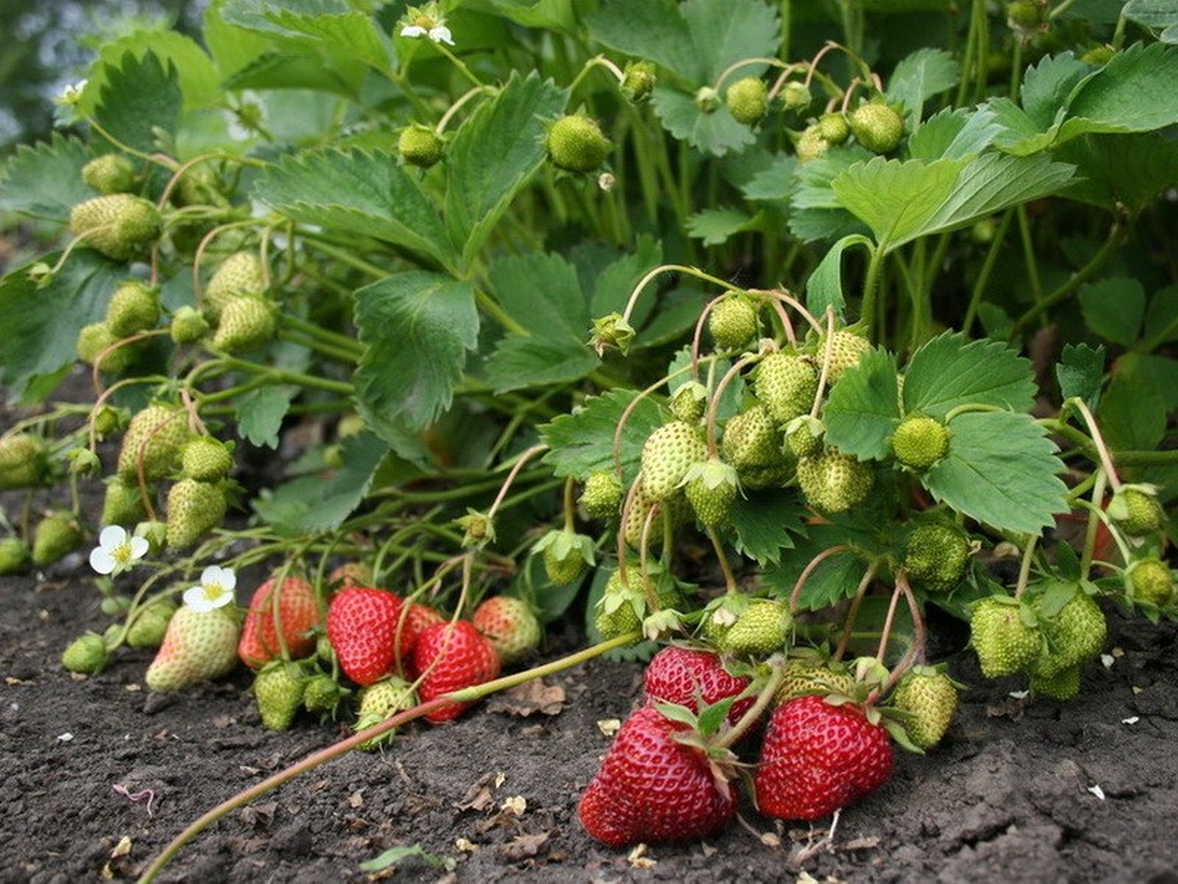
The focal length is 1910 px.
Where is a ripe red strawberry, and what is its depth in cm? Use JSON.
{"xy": [654, 787], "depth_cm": 46.7}
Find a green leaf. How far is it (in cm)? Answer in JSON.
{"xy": [355, 198], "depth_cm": 55.1}
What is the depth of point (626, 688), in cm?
56.0
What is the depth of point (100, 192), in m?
0.612
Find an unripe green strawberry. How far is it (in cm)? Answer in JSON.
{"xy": [195, 649], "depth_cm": 57.7}
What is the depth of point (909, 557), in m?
0.490
